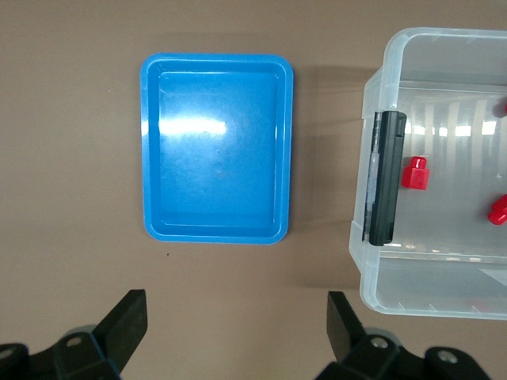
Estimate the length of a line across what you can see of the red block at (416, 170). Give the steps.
Actual span ≈ 5.7 cm
Edge pixels: (413, 189), (419, 157)
Apparent span = sqrt((419 - 413)^2 + (189 - 157)^2) = 33 px
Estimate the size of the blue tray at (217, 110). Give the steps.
Actual span ≈ 32.8 cm
Edge pixels: (213, 241), (217, 55)
Apparent span = sqrt((217 - 213)^2 + (241 - 55)^2) = 186 px
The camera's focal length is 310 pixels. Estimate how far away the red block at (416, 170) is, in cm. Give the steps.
Depth = focal length * actual span / apparent span = 310 * 5.7 / 33 = 53.5 cm
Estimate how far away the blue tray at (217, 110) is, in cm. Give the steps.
Depth = focal length * actual span / apparent span = 310 * 32.8 / 186 = 54.7 cm
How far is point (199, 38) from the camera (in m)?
0.54
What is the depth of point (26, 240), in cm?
60.1
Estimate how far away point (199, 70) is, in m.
0.54
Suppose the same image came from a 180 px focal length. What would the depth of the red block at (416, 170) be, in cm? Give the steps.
Depth = focal length * actual span / apparent span = 180 * 5.7 / 33 = 31.1 cm
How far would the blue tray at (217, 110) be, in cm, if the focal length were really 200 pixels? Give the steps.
Depth = focal length * actual span / apparent span = 200 * 32.8 / 186 = 35.3 cm
